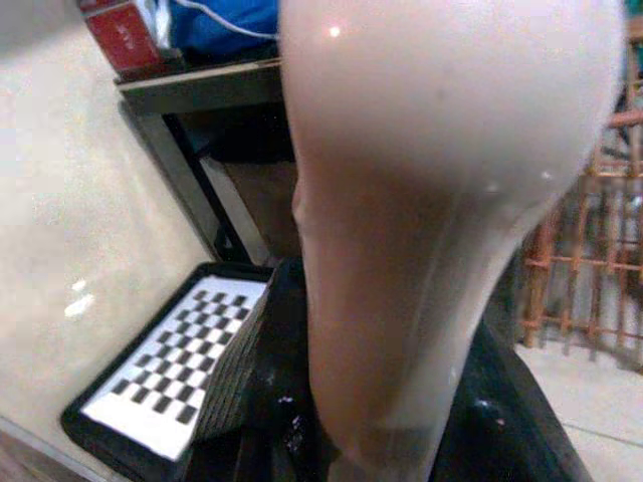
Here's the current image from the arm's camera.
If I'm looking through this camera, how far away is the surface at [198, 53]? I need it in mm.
675mm

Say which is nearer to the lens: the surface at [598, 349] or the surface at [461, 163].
the surface at [461, 163]

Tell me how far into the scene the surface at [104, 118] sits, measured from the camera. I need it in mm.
775mm

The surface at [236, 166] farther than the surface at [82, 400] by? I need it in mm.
221mm

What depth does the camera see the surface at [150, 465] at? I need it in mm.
638mm

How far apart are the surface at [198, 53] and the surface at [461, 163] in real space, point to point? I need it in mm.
731mm

